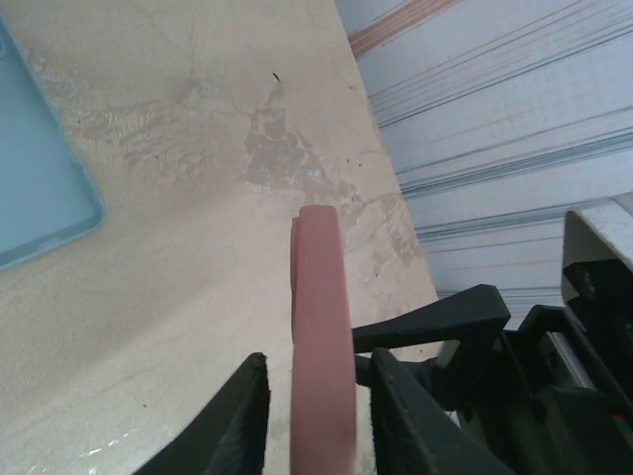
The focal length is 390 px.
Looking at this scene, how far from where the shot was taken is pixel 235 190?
0.322 m

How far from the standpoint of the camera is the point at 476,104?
488 millimetres

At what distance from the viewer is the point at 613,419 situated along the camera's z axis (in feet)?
0.366

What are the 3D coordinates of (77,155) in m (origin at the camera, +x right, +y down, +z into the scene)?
(-0.145, -0.049, 0.236)

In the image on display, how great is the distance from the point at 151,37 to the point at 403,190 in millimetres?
414

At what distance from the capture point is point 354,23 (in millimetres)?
532

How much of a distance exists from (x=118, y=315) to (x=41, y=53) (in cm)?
16.5

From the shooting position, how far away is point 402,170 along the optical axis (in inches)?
23.03

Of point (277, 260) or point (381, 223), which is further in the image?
point (381, 223)

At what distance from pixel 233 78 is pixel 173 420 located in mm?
274

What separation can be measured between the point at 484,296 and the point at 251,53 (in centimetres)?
30.8

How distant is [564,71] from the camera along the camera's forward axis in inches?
16.65

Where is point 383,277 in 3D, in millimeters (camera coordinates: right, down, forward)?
(85, 51, 465)

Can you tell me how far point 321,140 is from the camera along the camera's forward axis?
1.359 ft

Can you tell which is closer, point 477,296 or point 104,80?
point 477,296

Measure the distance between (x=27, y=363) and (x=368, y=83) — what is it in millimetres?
512

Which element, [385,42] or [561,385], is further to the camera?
[385,42]

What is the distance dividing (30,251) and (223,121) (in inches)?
6.79

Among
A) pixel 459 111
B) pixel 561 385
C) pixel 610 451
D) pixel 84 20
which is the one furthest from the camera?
pixel 459 111

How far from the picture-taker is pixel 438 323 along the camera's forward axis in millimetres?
142

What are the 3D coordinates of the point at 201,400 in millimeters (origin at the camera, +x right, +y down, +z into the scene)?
(-80, 118, 274)

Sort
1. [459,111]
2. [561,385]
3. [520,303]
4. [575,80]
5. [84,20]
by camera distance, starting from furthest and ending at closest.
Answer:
1. [520,303]
2. [459,111]
3. [575,80]
4. [84,20]
5. [561,385]

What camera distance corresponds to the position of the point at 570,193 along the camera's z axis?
469 millimetres
